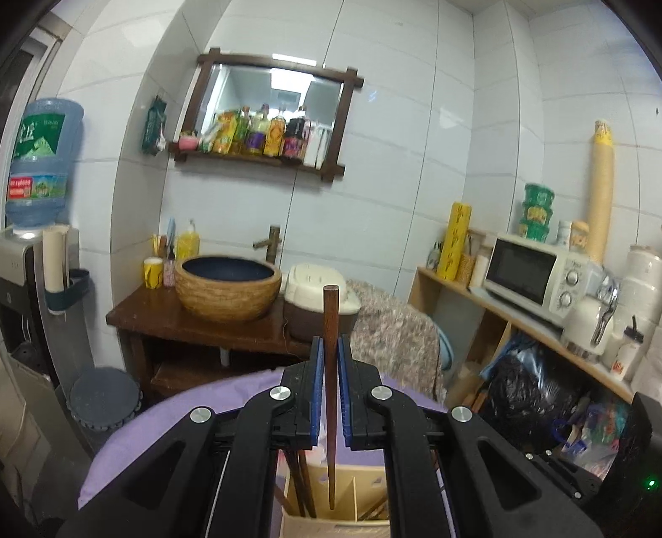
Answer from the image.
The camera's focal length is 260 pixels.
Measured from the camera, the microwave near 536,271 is 69.6 centimetres away.
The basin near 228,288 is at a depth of 68.8 centimetres.
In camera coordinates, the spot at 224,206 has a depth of 102.3 centimetres.
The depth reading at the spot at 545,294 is 63.7 centimetres.
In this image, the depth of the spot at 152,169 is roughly 78.0 centimetres.
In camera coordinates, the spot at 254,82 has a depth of 90.5 centimetres.
